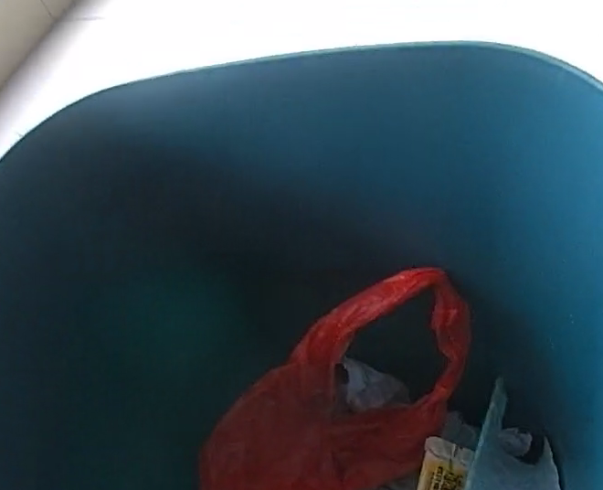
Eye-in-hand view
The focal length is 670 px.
Is there a red plastic bag in this image? Yep.
Depth-wise, which is further back, the spot at pixel (100, 37) or the spot at pixel (518, 40)? Reply in plain English. Of the spot at pixel (100, 37) and the spot at pixel (518, 40), the one with the larger depth is the spot at pixel (100, 37).
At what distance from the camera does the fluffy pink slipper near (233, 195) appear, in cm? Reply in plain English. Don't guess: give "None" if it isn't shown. None
